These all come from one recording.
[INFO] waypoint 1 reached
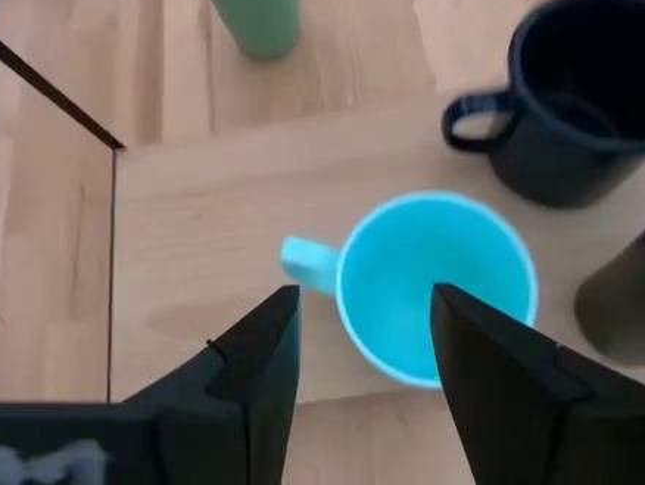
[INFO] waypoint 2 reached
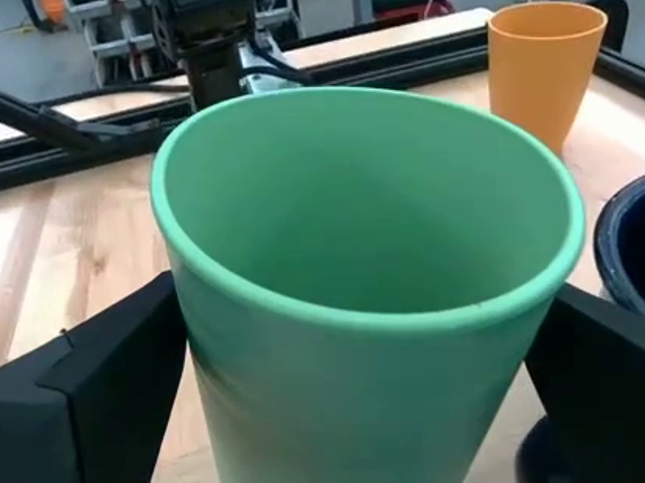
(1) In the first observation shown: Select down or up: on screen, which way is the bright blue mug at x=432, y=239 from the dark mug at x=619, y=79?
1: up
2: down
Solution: 2: down
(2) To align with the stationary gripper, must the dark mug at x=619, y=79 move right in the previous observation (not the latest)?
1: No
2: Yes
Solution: 1: No
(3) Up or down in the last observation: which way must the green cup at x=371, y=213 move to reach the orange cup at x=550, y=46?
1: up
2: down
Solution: 1: up
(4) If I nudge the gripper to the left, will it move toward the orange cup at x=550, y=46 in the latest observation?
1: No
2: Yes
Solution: 1: No
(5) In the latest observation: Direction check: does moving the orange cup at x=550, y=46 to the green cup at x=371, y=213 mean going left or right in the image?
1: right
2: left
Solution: 2: left
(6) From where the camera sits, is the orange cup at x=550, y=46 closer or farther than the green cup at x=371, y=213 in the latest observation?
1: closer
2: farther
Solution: 2: farther
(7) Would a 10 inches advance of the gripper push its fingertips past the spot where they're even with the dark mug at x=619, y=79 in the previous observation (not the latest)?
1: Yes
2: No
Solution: 1: Yes
